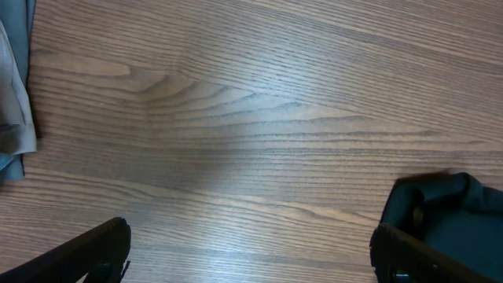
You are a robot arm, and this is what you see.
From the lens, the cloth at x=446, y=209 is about 299 mm away.
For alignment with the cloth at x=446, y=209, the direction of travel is right.
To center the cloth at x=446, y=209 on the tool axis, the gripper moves 229 mm to the right and 131 mm down.
